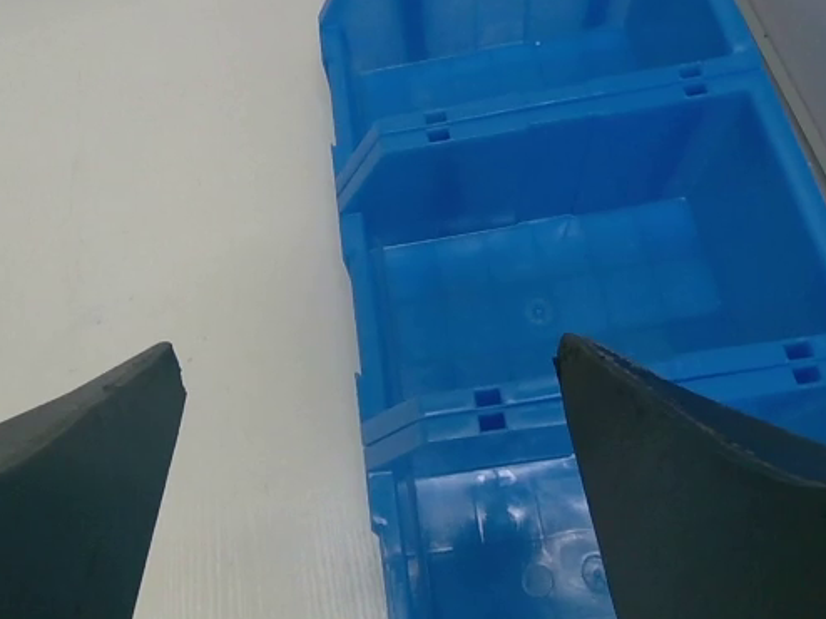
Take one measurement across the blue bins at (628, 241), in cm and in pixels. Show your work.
Actual span ≈ 23.9 cm
Edges: (353, 291), (825, 207)
Apparent span = sqrt((825 - 353)^2 + (291 - 207)^2) = 479 px
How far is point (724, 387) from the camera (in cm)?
27.7
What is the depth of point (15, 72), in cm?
56.0
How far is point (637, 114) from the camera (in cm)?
34.0
